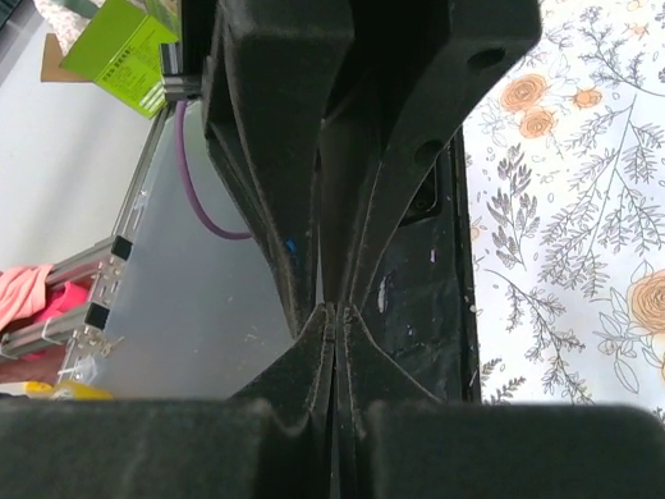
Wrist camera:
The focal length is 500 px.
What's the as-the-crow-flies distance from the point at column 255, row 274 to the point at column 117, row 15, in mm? 501
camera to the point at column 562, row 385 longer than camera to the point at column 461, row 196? nope
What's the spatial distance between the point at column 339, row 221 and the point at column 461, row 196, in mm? 284
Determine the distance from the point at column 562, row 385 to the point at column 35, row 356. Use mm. 801
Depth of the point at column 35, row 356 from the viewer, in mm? 803
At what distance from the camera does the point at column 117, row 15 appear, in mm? 752
